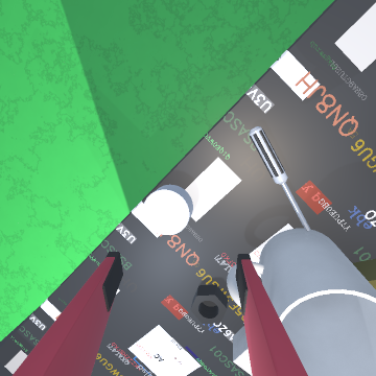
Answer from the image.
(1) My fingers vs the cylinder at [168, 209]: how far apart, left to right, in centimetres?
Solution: 2.0 cm left.
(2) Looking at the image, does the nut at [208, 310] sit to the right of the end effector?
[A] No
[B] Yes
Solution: B
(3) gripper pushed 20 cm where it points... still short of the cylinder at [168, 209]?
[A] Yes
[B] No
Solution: B
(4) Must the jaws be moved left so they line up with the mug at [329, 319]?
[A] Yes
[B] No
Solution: B
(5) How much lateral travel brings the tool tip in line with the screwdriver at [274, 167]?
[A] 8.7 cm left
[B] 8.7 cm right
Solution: B
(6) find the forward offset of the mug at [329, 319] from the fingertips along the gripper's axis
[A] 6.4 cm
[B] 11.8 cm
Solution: A
